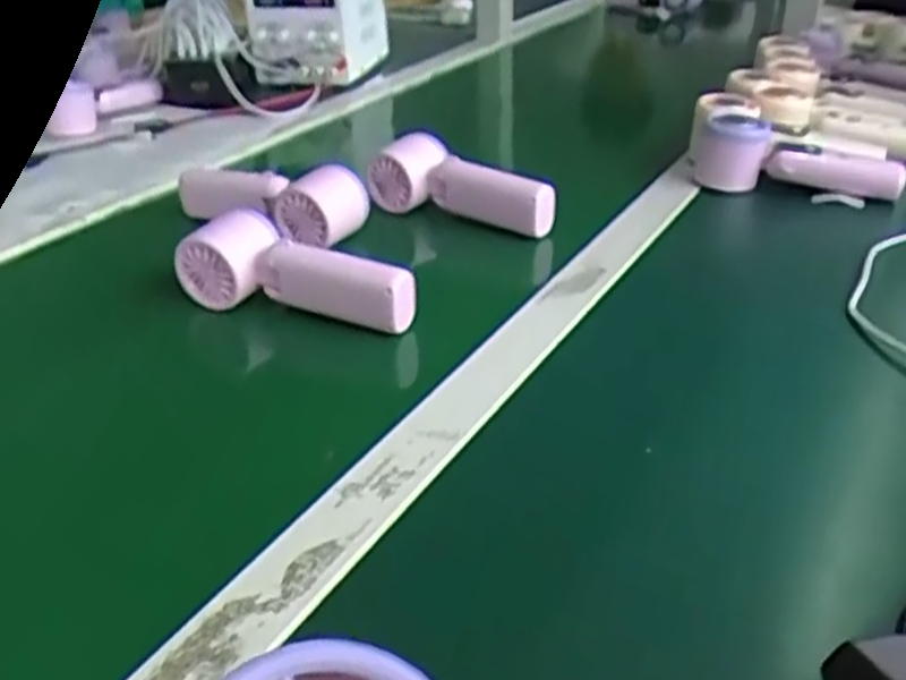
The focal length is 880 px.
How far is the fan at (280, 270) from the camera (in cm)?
60.2
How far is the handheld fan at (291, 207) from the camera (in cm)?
73.5
